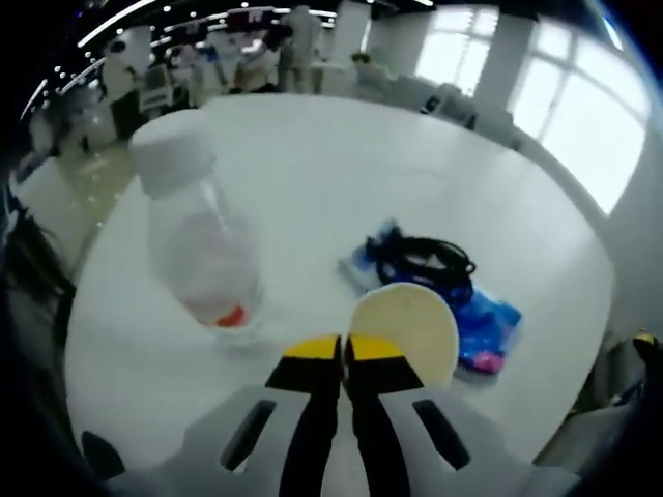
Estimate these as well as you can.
Input: quick check: pixel x=488, y=397 or pixel x=181, y=300 closer to cam?
Output: pixel x=181, y=300
Input: quick check: pixel x=190, y=290 or pixel x=295, y=415 closer to cam?
Output: pixel x=295, y=415
Input: quick check: pixel x=357, y=251 or pixel x=228, y=141 closer to cam?
Output: pixel x=357, y=251
Input: Guess how far pixel x=506, y=292 is from the lens. Report lengths in inches. No need to be exact. Number only.
Output: 10
